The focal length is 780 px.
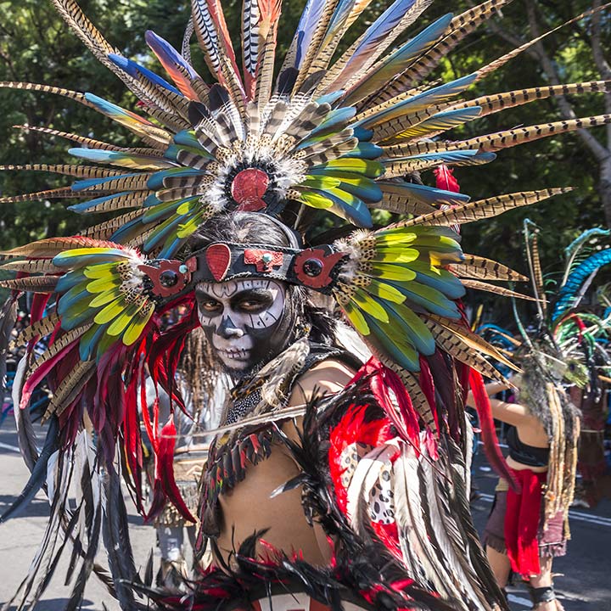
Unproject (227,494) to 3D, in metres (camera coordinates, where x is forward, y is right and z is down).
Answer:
(2.02, -0.20, 0.49)

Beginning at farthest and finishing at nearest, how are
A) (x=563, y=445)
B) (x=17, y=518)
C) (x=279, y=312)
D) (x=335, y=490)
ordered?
(x=17, y=518)
(x=563, y=445)
(x=279, y=312)
(x=335, y=490)

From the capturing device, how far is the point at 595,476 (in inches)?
258

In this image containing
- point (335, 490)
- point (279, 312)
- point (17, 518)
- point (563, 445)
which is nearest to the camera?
point (335, 490)

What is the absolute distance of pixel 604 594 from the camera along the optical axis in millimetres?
5188

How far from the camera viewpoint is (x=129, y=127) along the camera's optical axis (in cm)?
241

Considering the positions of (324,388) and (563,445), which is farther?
(563,445)

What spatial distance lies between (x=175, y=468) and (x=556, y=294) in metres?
2.42

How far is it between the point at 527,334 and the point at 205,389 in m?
1.87

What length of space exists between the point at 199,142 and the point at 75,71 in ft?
47.9

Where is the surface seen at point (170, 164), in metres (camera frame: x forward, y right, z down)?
(2.24, -0.39, -0.41)

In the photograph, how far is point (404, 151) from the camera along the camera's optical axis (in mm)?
2035

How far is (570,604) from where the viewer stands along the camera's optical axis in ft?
16.3

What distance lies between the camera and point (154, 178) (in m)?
2.13

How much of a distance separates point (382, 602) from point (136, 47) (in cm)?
1303

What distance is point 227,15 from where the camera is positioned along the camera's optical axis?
9.21 m

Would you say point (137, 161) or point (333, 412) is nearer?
point (333, 412)

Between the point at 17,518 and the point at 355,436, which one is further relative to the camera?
the point at 17,518

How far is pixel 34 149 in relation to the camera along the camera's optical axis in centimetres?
1509

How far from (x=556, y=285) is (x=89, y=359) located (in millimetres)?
3704

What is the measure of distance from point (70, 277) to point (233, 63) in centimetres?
82

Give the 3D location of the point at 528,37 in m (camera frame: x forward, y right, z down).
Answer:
(8.52, 2.45, -2.94)

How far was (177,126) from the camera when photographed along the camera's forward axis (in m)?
2.29
